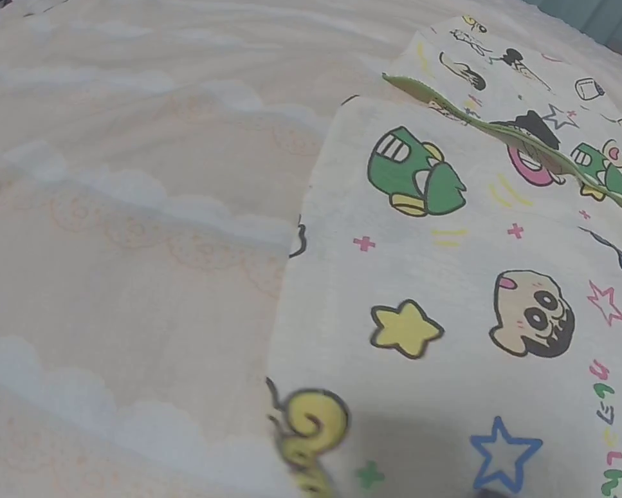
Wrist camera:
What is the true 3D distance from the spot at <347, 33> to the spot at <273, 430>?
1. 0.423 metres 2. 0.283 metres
2. 0.283 metres
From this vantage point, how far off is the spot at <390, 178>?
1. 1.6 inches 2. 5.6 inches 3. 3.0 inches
2. 5.6 inches
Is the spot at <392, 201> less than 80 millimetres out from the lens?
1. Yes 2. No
2. No
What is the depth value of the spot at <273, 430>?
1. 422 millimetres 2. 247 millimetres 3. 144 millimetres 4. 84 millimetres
4. 84 millimetres
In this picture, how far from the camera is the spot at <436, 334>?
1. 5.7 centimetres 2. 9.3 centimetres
2. 9.3 centimetres
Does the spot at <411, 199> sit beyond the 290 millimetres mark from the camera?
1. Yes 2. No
2. No
